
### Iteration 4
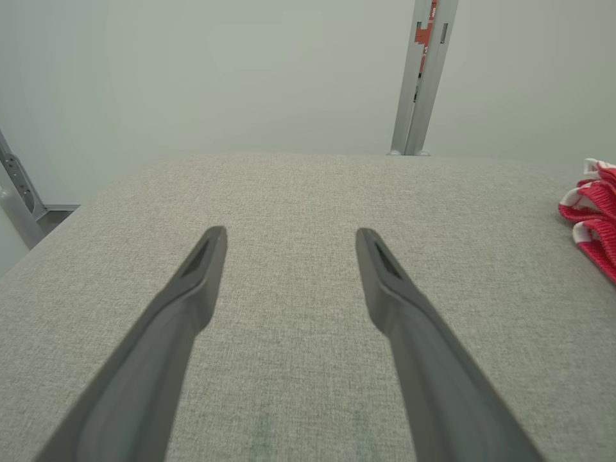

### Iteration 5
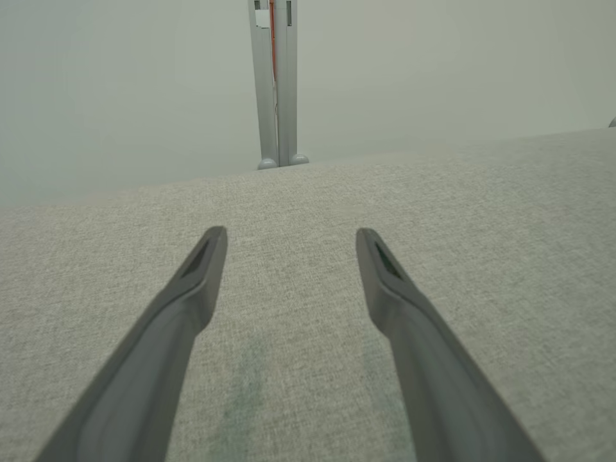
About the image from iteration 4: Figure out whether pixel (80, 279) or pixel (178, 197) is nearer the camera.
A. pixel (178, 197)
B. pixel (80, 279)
B
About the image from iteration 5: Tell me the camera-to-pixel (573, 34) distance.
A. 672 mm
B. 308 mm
A
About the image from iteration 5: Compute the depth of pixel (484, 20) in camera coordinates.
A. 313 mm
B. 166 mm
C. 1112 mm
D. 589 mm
D
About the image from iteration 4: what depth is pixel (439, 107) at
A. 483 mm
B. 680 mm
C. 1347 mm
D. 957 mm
B
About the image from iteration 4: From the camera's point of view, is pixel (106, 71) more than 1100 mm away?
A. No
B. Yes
A
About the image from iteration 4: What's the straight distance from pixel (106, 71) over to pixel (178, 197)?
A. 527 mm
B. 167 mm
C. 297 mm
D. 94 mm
A
